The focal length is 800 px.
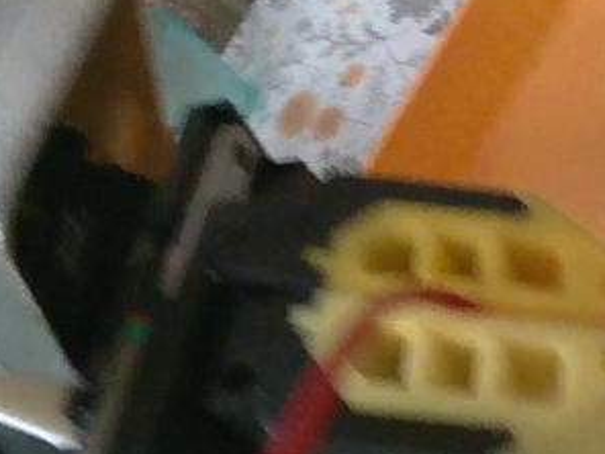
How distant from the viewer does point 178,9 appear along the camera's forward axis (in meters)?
0.771

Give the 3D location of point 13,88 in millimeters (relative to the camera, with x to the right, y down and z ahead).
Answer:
(-32, -15, 92)

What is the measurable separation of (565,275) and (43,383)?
0.090 meters

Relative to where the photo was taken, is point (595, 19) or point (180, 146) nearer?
point (180, 146)

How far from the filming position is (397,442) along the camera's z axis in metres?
0.117

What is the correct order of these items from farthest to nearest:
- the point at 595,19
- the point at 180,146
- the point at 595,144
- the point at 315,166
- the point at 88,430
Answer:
the point at 315,166 → the point at 595,19 → the point at 595,144 → the point at 180,146 → the point at 88,430

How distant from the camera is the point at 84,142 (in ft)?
0.365

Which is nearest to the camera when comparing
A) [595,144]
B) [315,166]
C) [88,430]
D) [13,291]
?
[13,291]

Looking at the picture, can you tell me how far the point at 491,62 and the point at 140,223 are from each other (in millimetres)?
337

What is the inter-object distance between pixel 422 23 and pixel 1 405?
1.527 ft

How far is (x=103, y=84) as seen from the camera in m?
0.111

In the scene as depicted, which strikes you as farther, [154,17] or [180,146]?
[154,17]

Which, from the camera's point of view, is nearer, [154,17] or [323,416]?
[323,416]

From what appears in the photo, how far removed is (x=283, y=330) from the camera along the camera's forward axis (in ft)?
0.445

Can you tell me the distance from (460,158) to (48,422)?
35.0 cm

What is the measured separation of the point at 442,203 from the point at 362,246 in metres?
0.017

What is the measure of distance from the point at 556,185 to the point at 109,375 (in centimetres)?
32.8

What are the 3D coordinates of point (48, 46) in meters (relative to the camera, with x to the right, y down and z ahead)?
(-0.029, -0.021, 0.095)

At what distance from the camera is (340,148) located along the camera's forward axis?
55.9cm

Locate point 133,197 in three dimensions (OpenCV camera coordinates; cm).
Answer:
(-2.9, -0.5, 14.2)

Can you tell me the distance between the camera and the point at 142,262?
0.151 m

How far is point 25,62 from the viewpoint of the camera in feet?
0.308

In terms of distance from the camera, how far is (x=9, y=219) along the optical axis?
93 millimetres
